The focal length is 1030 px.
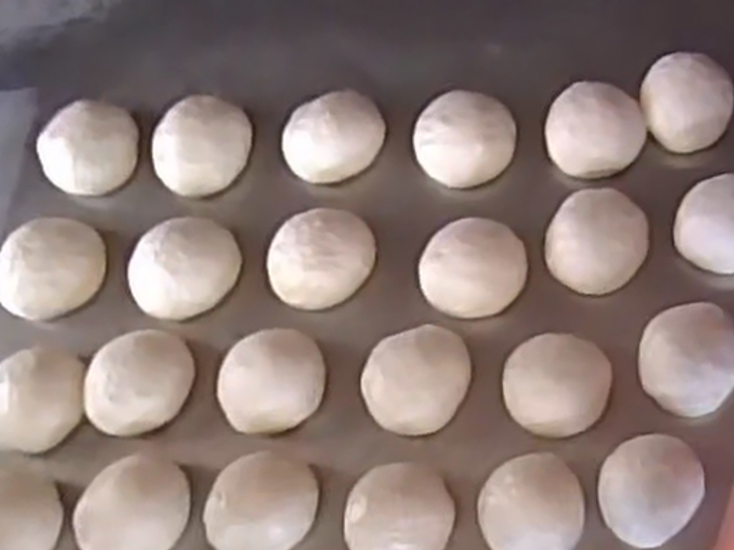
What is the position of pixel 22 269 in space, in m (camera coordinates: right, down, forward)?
(-0.231, -0.005, 0.807)

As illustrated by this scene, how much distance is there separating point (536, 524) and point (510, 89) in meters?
0.341

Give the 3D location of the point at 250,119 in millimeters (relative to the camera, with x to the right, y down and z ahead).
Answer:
(-84, -120, 841)

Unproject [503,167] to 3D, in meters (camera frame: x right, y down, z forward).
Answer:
(0.100, -0.079, 0.758)

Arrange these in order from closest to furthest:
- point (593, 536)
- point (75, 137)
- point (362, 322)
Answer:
1. point (593, 536)
2. point (362, 322)
3. point (75, 137)

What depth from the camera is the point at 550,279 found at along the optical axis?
72.2 centimetres

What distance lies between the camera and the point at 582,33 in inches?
30.65

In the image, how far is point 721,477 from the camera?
2.164 feet

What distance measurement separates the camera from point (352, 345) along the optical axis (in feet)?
2.454

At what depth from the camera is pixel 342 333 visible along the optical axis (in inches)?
29.64

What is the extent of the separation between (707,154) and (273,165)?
33.2 cm

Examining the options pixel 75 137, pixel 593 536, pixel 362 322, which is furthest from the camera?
pixel 75 137

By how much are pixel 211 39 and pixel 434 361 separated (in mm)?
361

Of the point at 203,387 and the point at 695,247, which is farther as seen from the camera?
the point at 203,387

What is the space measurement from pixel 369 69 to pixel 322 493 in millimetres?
321

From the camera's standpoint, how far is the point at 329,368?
0.746 m

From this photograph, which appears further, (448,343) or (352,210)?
(352,210)

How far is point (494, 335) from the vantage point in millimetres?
722

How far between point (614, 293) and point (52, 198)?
0.439 meters

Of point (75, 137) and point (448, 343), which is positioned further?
point (75, 137)

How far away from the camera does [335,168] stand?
2.613ft

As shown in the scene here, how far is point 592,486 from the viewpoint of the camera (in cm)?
67.8

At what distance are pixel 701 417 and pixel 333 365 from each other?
256mm
